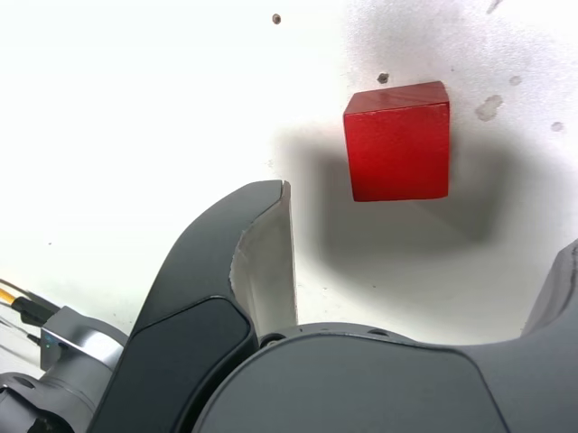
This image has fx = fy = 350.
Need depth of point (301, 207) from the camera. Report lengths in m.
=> Approx. 0.216 m
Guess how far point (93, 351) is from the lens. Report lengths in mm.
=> Approx. 339 mm
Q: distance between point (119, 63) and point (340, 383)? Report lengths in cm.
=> Approx. 21.3 cm
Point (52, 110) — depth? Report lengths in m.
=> Approx. 0.231 m
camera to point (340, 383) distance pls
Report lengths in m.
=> Approx. 0.054 m
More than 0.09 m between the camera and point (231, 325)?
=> No
